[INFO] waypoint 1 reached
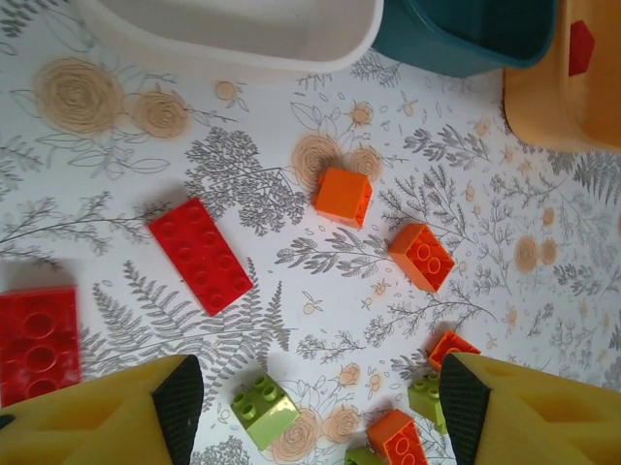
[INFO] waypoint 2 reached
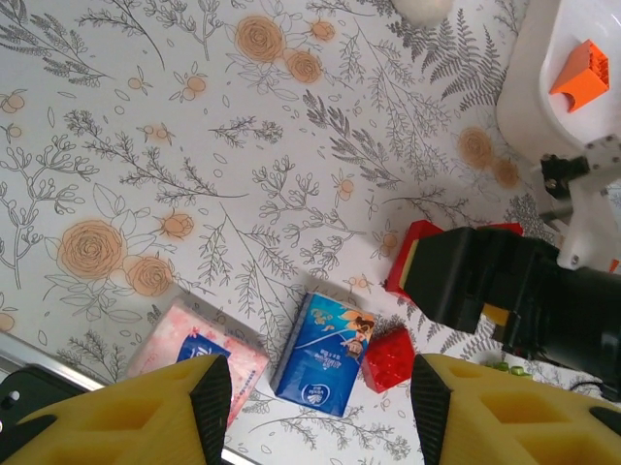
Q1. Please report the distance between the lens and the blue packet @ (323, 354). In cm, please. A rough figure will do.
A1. It's 26 centimeters away.

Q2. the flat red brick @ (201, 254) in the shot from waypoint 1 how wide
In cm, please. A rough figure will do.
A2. My estimate is 3 centimeters.

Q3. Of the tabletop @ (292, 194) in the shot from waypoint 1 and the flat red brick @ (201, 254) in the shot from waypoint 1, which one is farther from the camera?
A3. The tabletop lies farther out.

